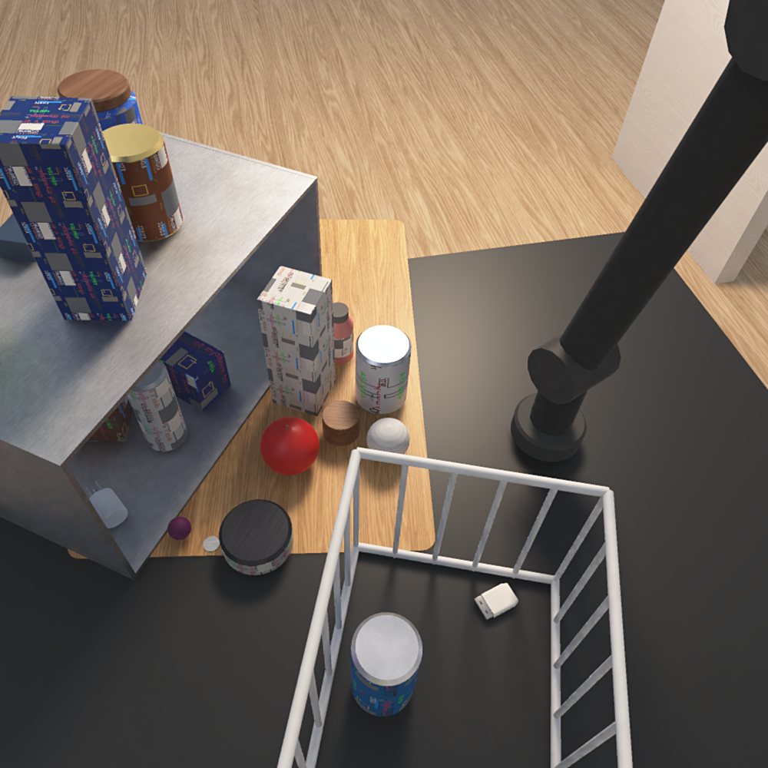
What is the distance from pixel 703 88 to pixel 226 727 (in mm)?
2555

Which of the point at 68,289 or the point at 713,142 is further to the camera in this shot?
the point at 68,289

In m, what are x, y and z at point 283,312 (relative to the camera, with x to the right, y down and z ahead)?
(-0.120, -0.084, 0.771)

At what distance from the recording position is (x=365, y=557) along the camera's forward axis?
2.565 feet

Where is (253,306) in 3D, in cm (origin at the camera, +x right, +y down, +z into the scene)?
(-20.9, -12.3, 103.6)

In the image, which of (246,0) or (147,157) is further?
(246,0)

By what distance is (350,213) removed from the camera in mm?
2639

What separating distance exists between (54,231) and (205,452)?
361 mm

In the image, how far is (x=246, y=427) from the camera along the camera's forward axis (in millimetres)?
894

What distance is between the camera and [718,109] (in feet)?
1.60

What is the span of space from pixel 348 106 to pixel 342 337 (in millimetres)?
2607

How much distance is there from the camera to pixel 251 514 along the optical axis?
0.77m

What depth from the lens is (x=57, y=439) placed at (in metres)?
0.58

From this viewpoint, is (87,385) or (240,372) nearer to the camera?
(87,385)

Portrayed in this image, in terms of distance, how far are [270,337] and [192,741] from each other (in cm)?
44.9

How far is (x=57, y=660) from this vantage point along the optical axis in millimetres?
695

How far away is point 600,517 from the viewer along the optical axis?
828mm
